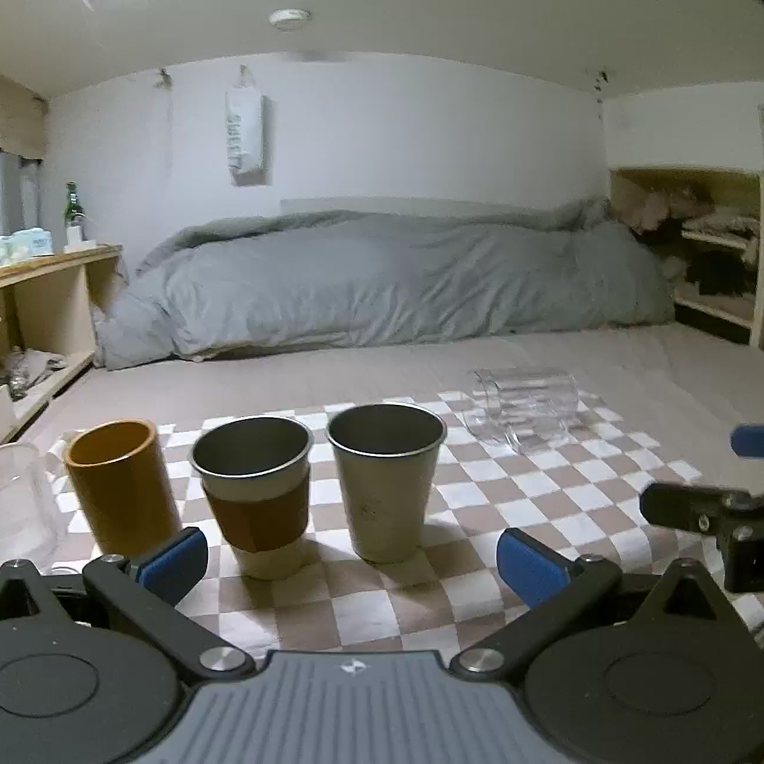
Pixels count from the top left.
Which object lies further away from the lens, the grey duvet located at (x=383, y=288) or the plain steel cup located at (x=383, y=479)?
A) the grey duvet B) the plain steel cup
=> A)
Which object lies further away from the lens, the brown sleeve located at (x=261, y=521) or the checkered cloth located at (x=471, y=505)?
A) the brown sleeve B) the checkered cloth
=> B)
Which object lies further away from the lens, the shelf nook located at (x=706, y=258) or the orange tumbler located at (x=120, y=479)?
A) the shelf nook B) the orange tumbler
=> A)
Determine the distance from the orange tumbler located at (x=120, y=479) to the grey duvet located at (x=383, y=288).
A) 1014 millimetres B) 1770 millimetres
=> A)
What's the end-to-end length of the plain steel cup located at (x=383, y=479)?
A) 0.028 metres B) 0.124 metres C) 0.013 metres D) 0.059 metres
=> B)
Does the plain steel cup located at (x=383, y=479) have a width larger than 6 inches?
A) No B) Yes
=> A)
